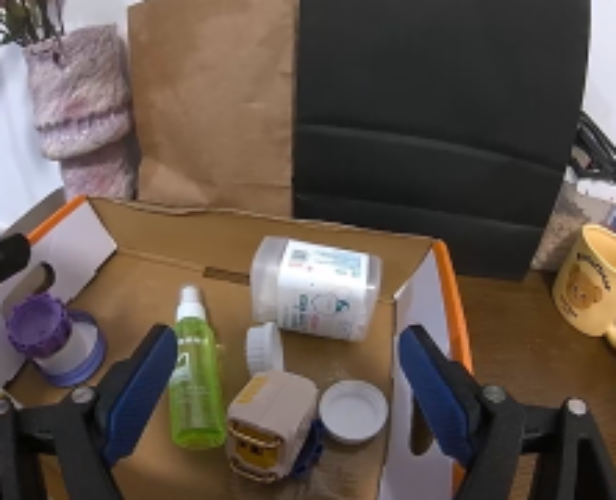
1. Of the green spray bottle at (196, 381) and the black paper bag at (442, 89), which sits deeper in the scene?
the black paper bag
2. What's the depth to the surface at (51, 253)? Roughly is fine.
0.22 m
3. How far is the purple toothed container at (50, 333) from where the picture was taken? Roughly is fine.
0.16 m
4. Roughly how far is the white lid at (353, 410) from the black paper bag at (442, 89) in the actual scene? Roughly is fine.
0.23 m
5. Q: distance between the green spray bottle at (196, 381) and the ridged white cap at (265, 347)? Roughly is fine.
0.05 m
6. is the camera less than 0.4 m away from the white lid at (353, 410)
yep
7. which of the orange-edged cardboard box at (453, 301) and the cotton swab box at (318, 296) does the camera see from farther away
the cotton swab box
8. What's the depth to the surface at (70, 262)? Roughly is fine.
0.24 m
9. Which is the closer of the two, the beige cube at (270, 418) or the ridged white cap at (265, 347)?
the beige cube
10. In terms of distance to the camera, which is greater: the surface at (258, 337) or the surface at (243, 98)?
the surface at (243, 98)
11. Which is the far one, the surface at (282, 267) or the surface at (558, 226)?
the surface at (558, 226)
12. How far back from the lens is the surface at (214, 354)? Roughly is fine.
0.19 m
